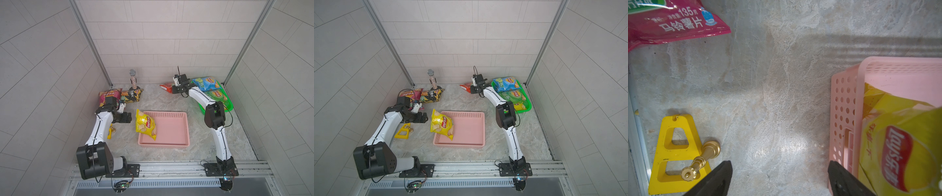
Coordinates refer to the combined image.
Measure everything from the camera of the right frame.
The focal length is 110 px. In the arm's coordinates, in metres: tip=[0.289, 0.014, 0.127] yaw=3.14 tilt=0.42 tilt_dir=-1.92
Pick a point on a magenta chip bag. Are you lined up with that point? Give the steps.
Magenta chip bag: pixel (670, 22)
Where the gripper would land: (771, 125)
Offset right in the picture ≈ -0.120 m
Offset up in the picture ≈ 0.137 m
Picture right, in the arm's axes = (cos(yaw), sin(yaw)) = (cos(3.14), sin(3.14)) = (-1.000, 0.002)
Picture up, in the arm's axes = (-sin(yaw), cos(yaw)) = (-0.002, -1.000)
Move = offset right × picture right + offset up × picture up = -0.120 × (-1.000, 0.002) + 0.137 × (-0.002, -1.000) = (0.120, -0.137) m
New position = tip + move = (0.289, 0.014) + (0.120, -0.137) = (0.409, -0.123) m
Distance to move = √(0.120² + (-0.137)²) = 0.182 m
Lined up (within 0.02 m)? 0.182 ≥ 0.02, so no
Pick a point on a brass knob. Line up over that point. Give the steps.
Brass knob: pixel (702, 157)
Where the gripper would land: (771, 125)
Offset right in the picture ≈ -0.105 m
Offset up in the picture ≈ -0.031 m
Picture right, in the arm's axes = (cos(yaw), sin(yaw)) = (cos(3.14), sin(3.14)) = (-1.000, 0.002)
Picture up, in the arm's axes = (-sin(yaw), cos(yaw)) = (-0.002, -1.000)
Move = offset right × picture right + offset up × picture up = -0.105 × (-1.000, 0.002) + (-0.031) × (-0.002, -1.000) = (0.105, 0.031) m
New position = tip + move = (0.289, 0.014) + (0.105, 0.031) = (0.394, 0.045) m
Distance to move = √(0.105² + 0.031²) = 0.109 m
Already lined up (within 0.02 m)? 0.109 ≥ 0.02, so no
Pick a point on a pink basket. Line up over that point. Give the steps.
Pink basket: pixel (844, 101)
Where the gripper would land: (771, 125)
Offset right in the picture ≈ 0.113 m
Offset up in the picture ≈ 0.045 m
Picture right, in the arm's axes = (cos(yaw), sin(yaw)) = (cos(3.14), sin(3.14)) = (-1.000, 0.002)
Picture up, in the arm's axes = (-sin(yaw), cos(yaw)) = (-0.002, -1.000)
Move = offset right × picture right + offset up × picture up = 0.113 × (-1.000, 0.002) + 0.045 × (-0.002, -1.000) = (-0.113, -0.045) m
New position = tip + move = (0.289, 0.014) + (-0.113, -0.045) = (0.176, -0.031) m
Distance to move = √((-0.113)² + (-0.045)²) = 0.122 m
Already lined up (within 0.02 m)? 0.122 ≥ 0.02, so no
